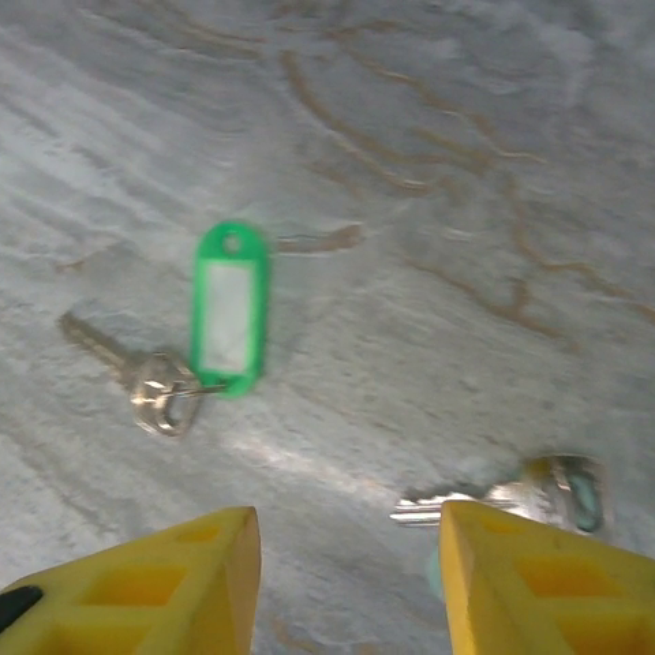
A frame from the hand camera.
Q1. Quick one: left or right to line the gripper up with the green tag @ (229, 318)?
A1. left

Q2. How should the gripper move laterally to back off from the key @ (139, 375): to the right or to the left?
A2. right

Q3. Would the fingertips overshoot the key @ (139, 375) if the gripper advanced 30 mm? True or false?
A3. false

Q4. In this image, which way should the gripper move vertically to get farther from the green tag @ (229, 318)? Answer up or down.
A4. down

